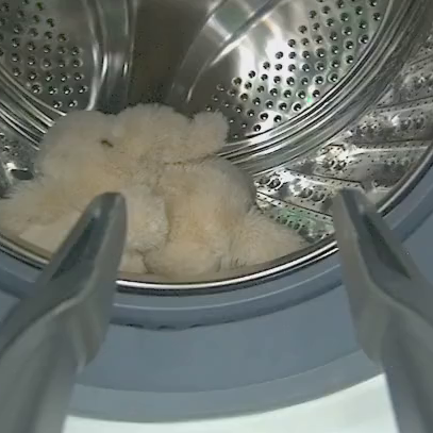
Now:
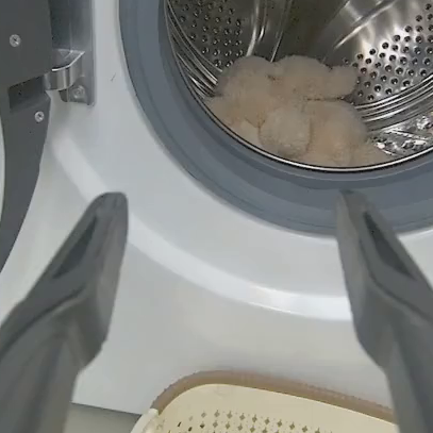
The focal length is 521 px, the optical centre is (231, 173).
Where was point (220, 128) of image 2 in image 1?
[11, 253]
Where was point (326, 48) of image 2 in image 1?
[192, 75]
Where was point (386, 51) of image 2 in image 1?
[269, 72]
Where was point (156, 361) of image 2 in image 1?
out of view
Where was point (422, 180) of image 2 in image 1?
[321, 314]
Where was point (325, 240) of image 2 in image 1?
[186, 424]
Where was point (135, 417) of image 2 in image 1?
out of view
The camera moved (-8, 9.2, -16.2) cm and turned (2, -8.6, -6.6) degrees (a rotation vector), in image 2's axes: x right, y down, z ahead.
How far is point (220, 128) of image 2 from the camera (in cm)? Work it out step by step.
Same point in image 1: (11, 253)
Lens distortion: small
Corrected for the turn = (11, 253) rotated by (-2, 8.6, 6.6) degrees = (89, 247)
Parallax in x = 89 − 220 = -131 px
Pixels from centre = 89 − 231 = -142 px
Depth = (focal length × move right − pixels from centre × move ahead) / parallax = (521 × (-8) − (-142) × (-16.2)) / (-131) = (-4168 − 2300.4) / (-131) = -6468.4 / (-131) = 49.4 cm
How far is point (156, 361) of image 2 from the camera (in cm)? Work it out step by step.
Same point in image 1: out of view, so can't triangulate
Depth ≈ 53.2 cm
